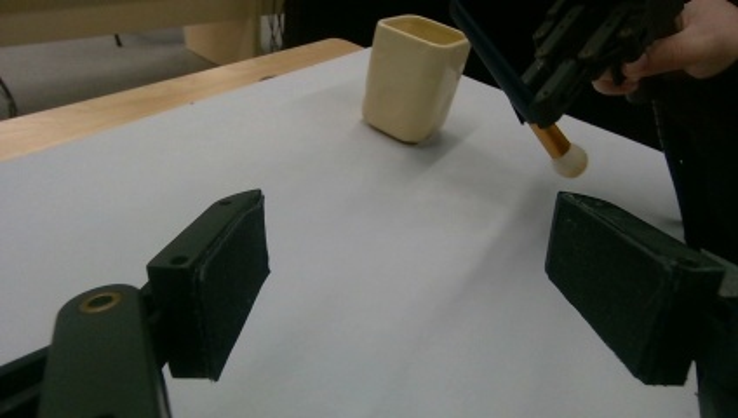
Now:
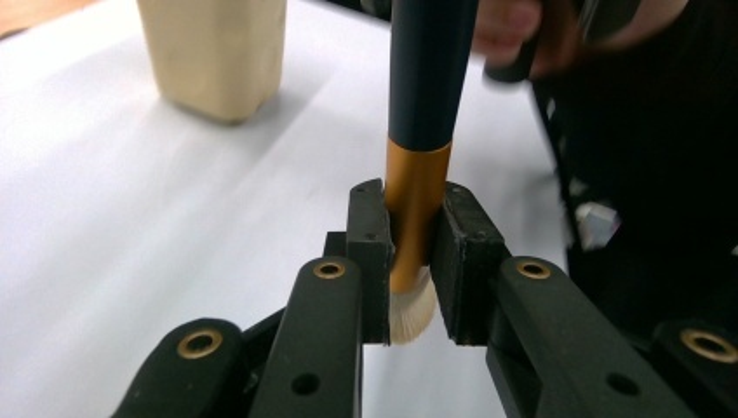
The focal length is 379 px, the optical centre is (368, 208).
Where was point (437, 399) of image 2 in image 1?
[562, 351]
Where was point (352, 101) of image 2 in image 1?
[495, 145]
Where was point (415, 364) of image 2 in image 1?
[544, 323]
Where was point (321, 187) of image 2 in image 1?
[471, 194]
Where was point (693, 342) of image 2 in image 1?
on the gripper
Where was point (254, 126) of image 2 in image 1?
[423, 148]
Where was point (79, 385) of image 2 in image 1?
[314, 266]
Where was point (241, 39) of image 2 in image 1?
[434, 82]
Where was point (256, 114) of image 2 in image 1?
[424, 141]
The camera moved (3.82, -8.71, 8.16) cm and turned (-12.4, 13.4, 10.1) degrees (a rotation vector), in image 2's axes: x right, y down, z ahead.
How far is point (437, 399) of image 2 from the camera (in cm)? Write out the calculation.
Same point in image 1: (562, 351)
Lens distortion: small
With the camera's turn undone = (562, 351) rotated by (12.4, -13.4, -10.1) degrees = (467, 231)
Disparity in y = 231 - 399 = -168 px
Pixels from centre = 231 - 208 = 23 px
Depth = (focal length * move down - pixels from centre * move ahead) / disparity = (379 * (-8.71) - 23 * 8.16) / (-168) = (-3301.09 - 187.68) / (-168) = -3488.77 / (-168) = 20.8 cm
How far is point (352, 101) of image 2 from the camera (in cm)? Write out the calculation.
Same point in image 1: (495, 145)
Lens distortion: small
With the camera's turn undone = (495, 145) rotated by (12.4, -13.4, -10.1) degrees = (387, 47)
Disparity in y = 47 - 101 = -54 px
Pixels from centre = 47 - 208 = -161 px
Depth = (focal length * move down - pixels from centre * move ahead) / disparity = (379 * (-8.71) - (-161) * 8.16) / (-54) = (-3301.09 - (-1313.76)) / (-54) = -1987.33 / (-54) = 36.8 cm
